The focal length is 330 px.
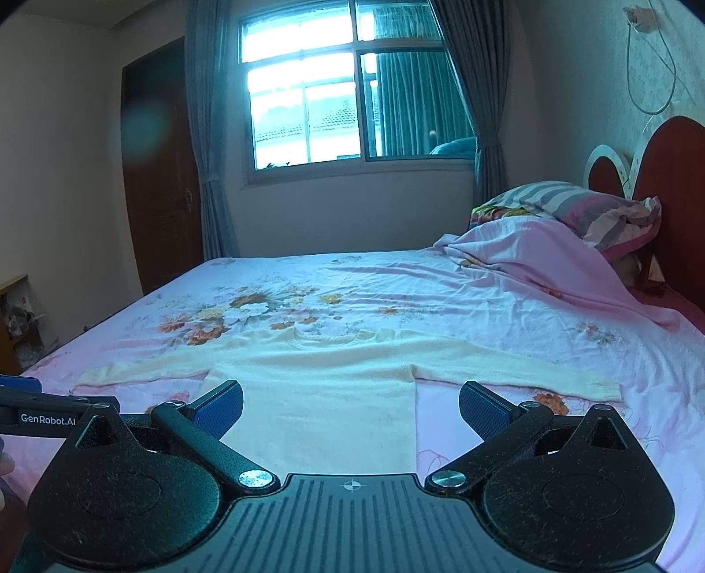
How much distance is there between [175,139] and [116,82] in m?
1.09

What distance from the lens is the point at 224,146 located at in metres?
2.08

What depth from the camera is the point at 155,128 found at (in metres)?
2.06

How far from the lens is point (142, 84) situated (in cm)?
192.4

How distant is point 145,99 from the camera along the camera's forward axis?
1.97m

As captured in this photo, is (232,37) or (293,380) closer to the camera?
(293,380)

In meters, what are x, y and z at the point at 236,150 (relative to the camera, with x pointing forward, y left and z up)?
(2.105, 0.846, 1.113)

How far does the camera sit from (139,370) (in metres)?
0.62

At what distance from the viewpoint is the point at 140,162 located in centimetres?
219.1

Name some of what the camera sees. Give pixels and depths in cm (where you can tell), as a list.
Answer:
- red headboard (670, 176)
- dark door (154, 168): 218.9 cm
- striped pillow (573, 207): 82.4 cm
- window (309, 110)

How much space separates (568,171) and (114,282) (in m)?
3.52

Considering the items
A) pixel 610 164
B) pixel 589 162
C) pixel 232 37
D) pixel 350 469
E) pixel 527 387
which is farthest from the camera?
pixel 232 37

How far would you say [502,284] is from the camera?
2.902 feet

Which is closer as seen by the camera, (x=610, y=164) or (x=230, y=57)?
(x=610, y=164)

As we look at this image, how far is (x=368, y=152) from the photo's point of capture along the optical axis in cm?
209.3

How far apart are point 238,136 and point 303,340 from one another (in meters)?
2.02

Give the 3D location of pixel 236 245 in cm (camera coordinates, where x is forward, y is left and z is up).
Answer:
(229.3, 85.2, 43.0)

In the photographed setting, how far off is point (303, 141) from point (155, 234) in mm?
1460
